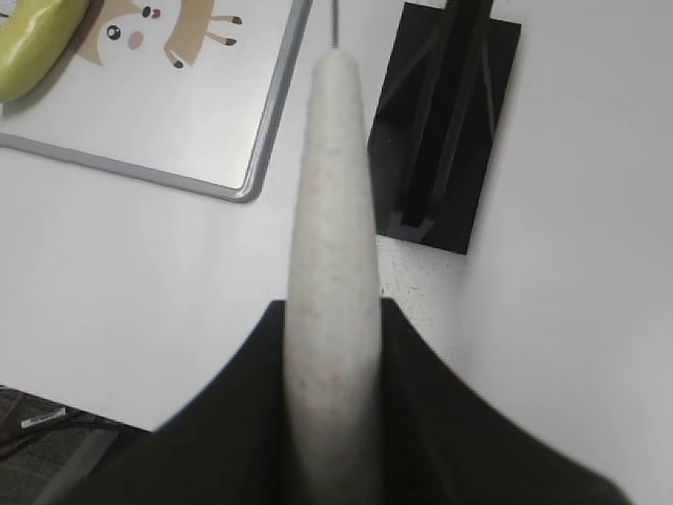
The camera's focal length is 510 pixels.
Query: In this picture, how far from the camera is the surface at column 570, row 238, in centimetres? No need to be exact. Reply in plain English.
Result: The surface at column 570, row 238 has a depth from the camera of 32 cm.
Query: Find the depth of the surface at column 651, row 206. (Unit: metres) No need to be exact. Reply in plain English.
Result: The camera sees the surface at column 651, row 206 at a depth of 0.32 m.
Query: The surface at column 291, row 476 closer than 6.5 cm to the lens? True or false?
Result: false
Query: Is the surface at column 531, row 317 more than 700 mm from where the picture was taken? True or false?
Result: false
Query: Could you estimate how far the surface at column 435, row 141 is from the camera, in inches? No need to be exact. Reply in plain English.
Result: Relative to the camera, the surface at column 435, row 141 sits at a depth of 9 in.
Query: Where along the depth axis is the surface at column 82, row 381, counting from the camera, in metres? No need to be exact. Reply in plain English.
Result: The camera is separated from the surface at column 82, row 381 by 0.35 m.
